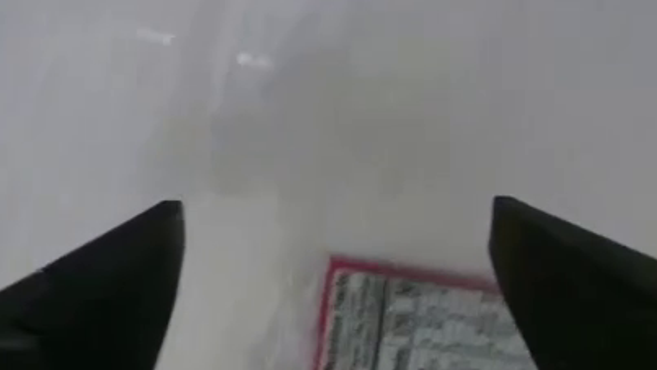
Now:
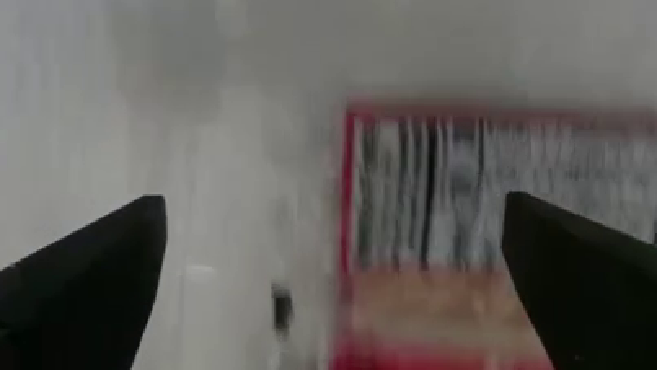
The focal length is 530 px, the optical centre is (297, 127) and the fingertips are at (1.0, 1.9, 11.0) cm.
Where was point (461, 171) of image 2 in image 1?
[402, 317]
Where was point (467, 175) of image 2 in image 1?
[406, 320]
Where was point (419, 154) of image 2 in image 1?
[375, 300]
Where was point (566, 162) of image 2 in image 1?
[475, 321]
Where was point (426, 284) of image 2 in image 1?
out of view
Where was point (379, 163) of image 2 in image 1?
[346, 304]
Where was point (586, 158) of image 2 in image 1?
[489, 321]
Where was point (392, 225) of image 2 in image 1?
[352, 351]
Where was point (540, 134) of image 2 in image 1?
[458, 298]
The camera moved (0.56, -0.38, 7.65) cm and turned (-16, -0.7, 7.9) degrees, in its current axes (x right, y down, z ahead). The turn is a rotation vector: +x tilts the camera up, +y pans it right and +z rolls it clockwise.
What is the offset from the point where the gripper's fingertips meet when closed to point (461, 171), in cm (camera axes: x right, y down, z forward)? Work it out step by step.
Match in image 1: (402, 317)
Lens distortion: small
With the camera's turn undone = (402, 317) rotated by (16, 0.7, -7.9) degrees = (417, 147)
Disparity in x = 417 - 461 = -44 px
Pixels from centre = 417 - 297 = 120 px
Depth = (focal length * move right - pixels from centre * move ahead) / disparity = (530 * 0.56 - 120 * 7.65) / (-44) = (296.8 - 918) / (-44) = -621.2 / (-44) = 14.1 cm
Right of the camera = (x - centre x) * depth / focal length = (461 - 297) * 14.1 / 530 = 4.4 cm
Down from the camera = (y - centre y) * depth / focal length = (171 - 127) * 14.1 / 530 = 1.2 cm
Offset = (right, down, depth) - fingertips = (4.4, 1.2, 14.1) - (1.0, 1.9, 11.0) = (3.4, -0.7, 3.1) cm
Is that point where the fingertips would close? no
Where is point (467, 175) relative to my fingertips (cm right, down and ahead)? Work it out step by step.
Match in image 1: (406, 320)
Lens distortion: small
With the camera's turn undone = (406, 320) rotated by (16, 0.7, -7.9) degrees = (421, 149)
Disparity in x = 421 - 467 = -46 px
Pixels from centre = 421 - 297 = 124 px
Depth = (focal length * move right - pixels from centre * move ahead) / disparity = (530 * 0.56 - 124 * 7.65) / (-46) = (296.8 - 948.6) / (-46) = -651.8 / (-46) = 14.2 cm
Right of the camera = (x - centre x) * depth / focal length = (467 - 297) * 14.2 / 530 = 4.6 cm
Down from the camera = (y - centre y) * depth / focal length = (175 - 127) * 14.2 / 530 = 1.3 cm
Offset = (right, down, depth) - fingertips = (4.6, 1.3, 14.2) - (1.0, 1.9, 11.0) = (3.6, -0.6, 3.2) cm
Is that point where the fingertips would close? no
